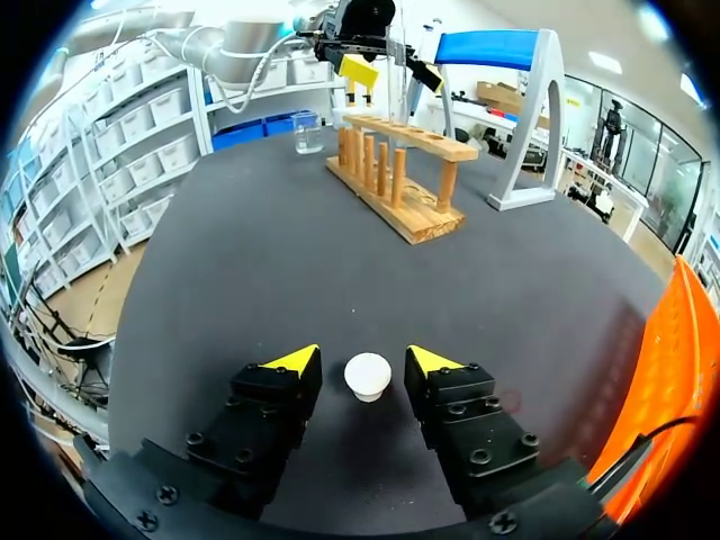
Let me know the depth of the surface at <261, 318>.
Close to 15 cm.
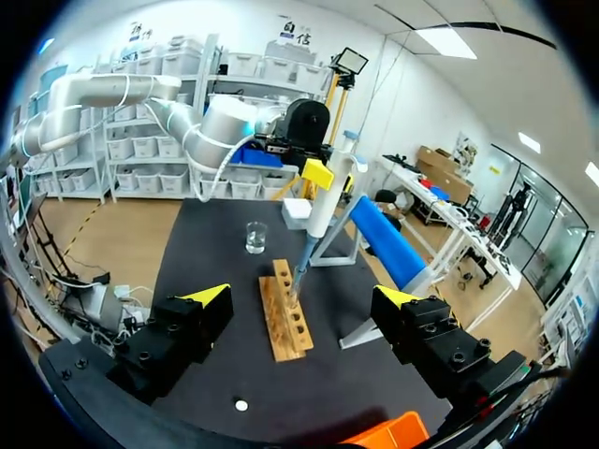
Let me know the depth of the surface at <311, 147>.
Close to 31 cm.
